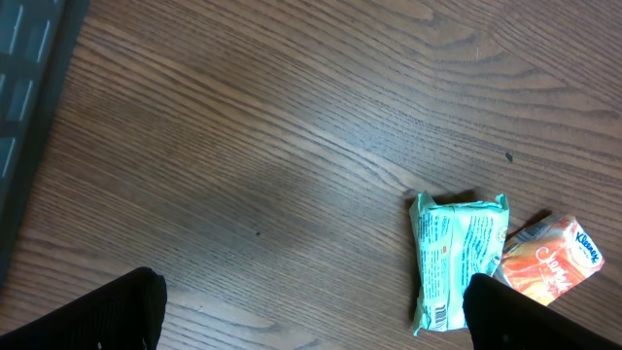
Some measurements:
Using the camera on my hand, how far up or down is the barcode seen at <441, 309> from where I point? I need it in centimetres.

Viewed through the wrist-mounted camera, the barcode seen at <441, 309> is displaced vertically from the gripper's boresight by 13.4cm down.

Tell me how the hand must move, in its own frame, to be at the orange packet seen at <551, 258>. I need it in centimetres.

The hand-frame displacement from the fingertips to the orange packet seen at <551, 258> is 19.1cm to the right, 9.6cm down and 12.4cm forward.

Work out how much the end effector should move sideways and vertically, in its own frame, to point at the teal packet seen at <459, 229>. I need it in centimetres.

The sideways and vertical offset from the gripper's axis to the teal packet seen at <459, 229> is 11.2cm to the right and 6.9cm down.

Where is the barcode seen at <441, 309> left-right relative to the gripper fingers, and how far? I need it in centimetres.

With respect to the gripper tips, the lateral displacement of the barcode seen at <441, 309> is 10.4cm to the right.

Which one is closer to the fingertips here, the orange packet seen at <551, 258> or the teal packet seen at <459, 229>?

Given the orange packet seen at <551, 258> and the teal packet seen at <459, 229>, the closer one to the gripper is the teal packet.

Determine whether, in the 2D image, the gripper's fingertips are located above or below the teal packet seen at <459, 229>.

In the 2D image, the gripper's fingertips are below the teal packet seen at <459, 229>.

